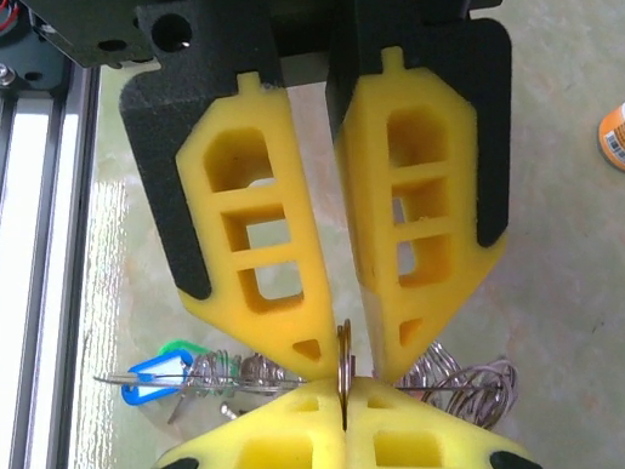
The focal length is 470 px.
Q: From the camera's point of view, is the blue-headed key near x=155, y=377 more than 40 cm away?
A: no
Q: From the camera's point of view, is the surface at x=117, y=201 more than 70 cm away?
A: no
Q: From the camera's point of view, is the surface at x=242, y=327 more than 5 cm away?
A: yes
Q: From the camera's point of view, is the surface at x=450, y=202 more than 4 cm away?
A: yes
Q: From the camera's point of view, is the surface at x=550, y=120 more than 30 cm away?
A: yes
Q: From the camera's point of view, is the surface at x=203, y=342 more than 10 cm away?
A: yes
